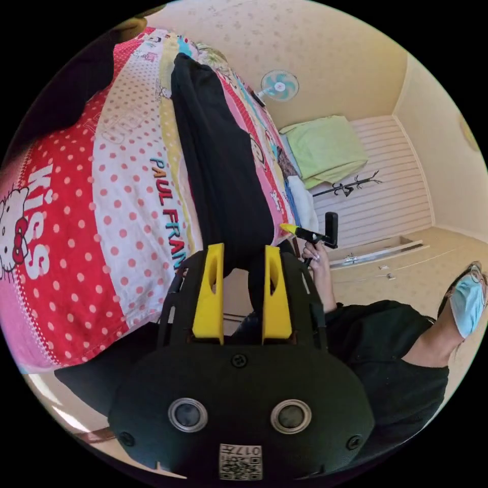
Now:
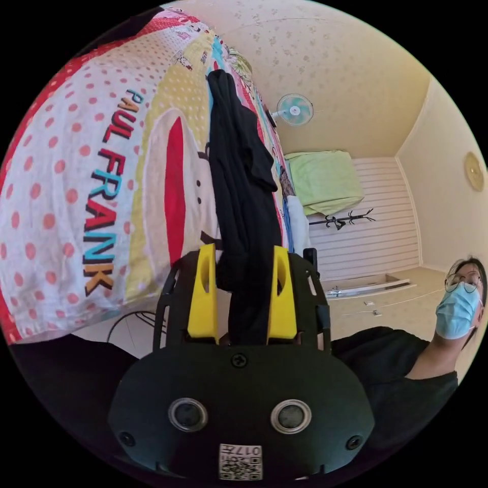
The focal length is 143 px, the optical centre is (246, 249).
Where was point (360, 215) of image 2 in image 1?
[367, 178]
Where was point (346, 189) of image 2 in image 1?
[349, 155]
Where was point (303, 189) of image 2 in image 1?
[305, 161]
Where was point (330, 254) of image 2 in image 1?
[342, 221]
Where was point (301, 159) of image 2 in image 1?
[298, 130]
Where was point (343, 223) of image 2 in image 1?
[351, 189]
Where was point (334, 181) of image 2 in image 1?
[335, 148]
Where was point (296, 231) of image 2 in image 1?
[300, 209]
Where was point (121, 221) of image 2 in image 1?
[186, 245]
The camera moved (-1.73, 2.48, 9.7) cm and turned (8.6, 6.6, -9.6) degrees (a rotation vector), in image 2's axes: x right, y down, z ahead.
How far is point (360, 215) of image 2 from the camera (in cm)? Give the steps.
Same point in image 1: (367, 178)
Lens distortion: too large to triangulate
Depth by eye ≈ 177.1 cm
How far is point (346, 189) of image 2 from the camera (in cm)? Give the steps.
Same point in image 1: (349, 155)
Lens distortion: too large to triangulate
Depth by eye ≈ 169.4 cm
